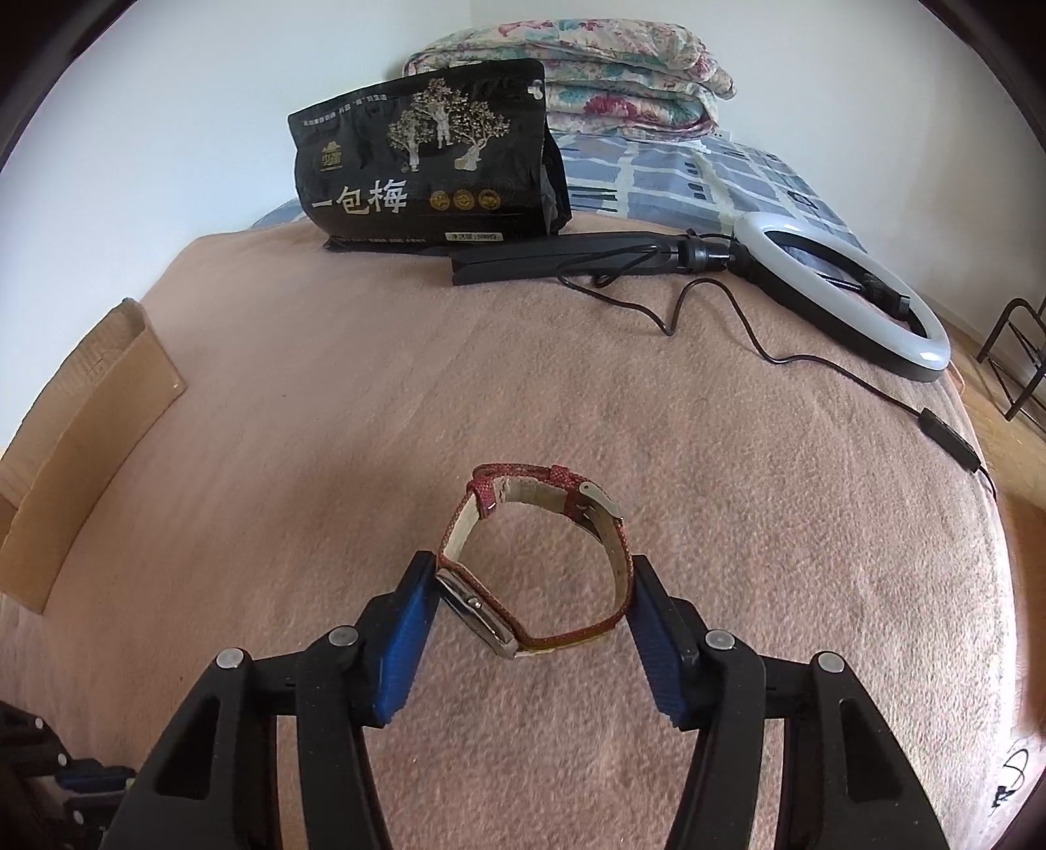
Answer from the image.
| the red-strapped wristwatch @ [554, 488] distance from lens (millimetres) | 124 |
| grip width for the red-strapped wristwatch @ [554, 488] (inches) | 2 |
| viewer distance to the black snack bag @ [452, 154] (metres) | 0.22 |
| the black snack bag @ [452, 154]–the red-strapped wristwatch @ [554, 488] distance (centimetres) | 25 |
